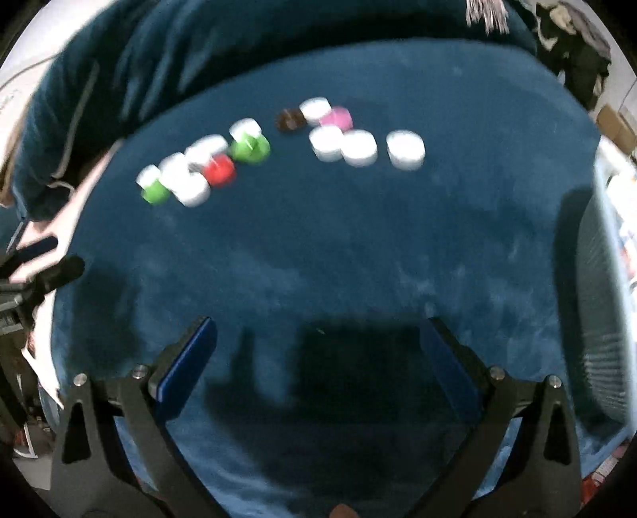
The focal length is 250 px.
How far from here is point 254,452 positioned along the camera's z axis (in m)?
0.109

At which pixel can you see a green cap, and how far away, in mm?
(250, 149), 204 mm

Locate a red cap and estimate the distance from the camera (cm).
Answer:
(218, 171), 20.4 cm

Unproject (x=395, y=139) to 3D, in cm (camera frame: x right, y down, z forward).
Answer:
(6.5, -9.3, 17.5)

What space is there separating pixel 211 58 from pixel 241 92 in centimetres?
10.4

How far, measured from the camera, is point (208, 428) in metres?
0.118

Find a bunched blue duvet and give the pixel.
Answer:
(198, 51)

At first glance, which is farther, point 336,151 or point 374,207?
point 336,151

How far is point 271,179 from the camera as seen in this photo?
0.196 meters

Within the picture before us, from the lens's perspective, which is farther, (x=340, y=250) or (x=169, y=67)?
(x=169, y=67)

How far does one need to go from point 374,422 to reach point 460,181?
17.9cm

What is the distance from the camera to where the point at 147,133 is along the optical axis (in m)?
0.324

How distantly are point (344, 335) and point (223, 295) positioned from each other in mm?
85

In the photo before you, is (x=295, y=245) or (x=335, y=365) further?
(x=295, y=245)

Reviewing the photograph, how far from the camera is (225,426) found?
0.388ft

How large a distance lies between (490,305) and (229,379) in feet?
0.556

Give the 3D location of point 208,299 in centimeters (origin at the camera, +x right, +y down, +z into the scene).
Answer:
(-7.5, 3.2, 15.9)

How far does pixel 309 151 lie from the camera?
204 millimetres

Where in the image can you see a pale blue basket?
(597,303)

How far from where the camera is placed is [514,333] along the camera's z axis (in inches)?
4.27

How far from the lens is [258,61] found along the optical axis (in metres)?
0.319

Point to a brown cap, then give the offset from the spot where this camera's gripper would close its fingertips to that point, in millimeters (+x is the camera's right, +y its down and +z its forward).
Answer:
(290, 119), offset (-26, -173, 92)
